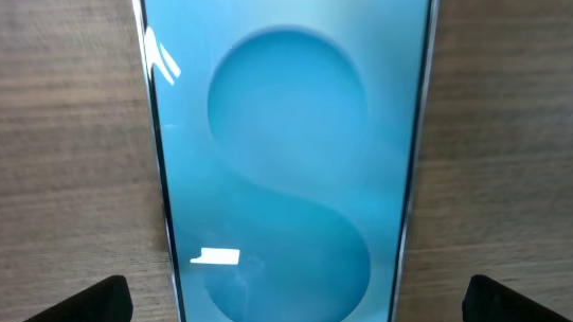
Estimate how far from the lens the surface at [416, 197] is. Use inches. Approximately 4.1 inches.
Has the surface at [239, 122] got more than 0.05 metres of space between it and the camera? Yep.
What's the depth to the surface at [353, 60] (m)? Approximately 0.092 metres.
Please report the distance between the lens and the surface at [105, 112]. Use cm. Approximately 9.8 centimetres.
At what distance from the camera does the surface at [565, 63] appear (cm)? Approximately 9.3 centimetres.
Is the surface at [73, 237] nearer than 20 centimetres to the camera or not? Yep.
